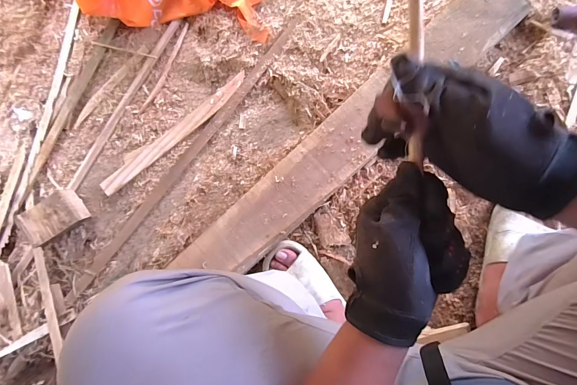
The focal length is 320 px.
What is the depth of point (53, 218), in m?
0.704
